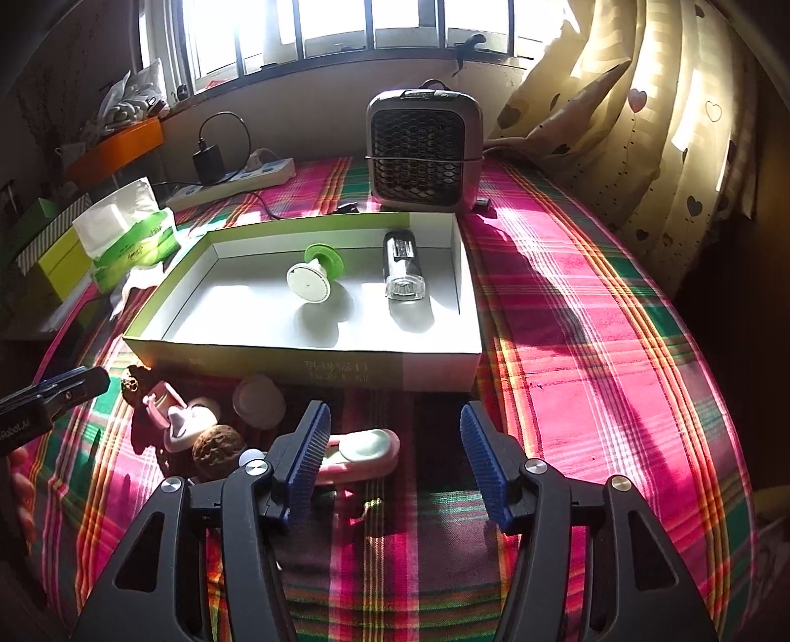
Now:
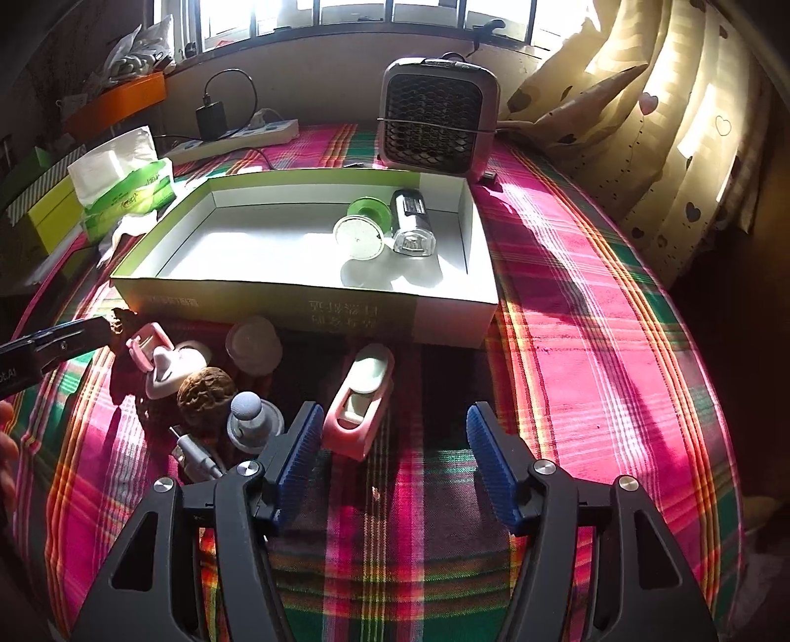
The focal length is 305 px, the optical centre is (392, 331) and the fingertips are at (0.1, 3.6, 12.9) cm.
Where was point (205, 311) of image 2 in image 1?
[212, 369]
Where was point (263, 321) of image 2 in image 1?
[265, 379]
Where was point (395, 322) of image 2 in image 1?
[386, 374]
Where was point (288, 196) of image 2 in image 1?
[285, 245]
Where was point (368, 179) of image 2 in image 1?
[359, 223]
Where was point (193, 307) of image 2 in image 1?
[200, 366]
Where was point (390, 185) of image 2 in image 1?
[381, 227]
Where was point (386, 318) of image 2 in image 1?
[377, 371]
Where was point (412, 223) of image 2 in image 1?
[402, 268]
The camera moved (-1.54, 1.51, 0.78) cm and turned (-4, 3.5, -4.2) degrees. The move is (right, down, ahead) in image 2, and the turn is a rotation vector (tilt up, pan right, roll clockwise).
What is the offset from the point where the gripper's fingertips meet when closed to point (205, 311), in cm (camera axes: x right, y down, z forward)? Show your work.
In image 1: (212, 369)
Lens distortion: too large to triangulate
Estimated depth ≈ 15.1 cm
Right of the camera ≈ -10.7 cm
Down from the camera ≈ -1.1 cm
From the fingertips = (right, down, depth) - fingertips = (-10.7, -1.1, 15.1) - (0.1, 3.6, 12.9) = (-10.8, -4.7, 2.2) cm
Between the fingers? no
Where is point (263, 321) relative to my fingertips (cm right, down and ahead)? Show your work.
In image 1: (265, 379)
Lens distortion: too large to triangulate
Estimated depth ≈ 14.2 cm
Right of the camera ≈ -6.4 cm
Down from the camera ≈ -0.5 cm
From the fingertips = (right, down, depth) - fingertips = (-6.4, -0.5, 14.2) - (0.1, 3.6, 12.9) = (-6.5, -4.1, 1.3) cm
Between the fingers? no
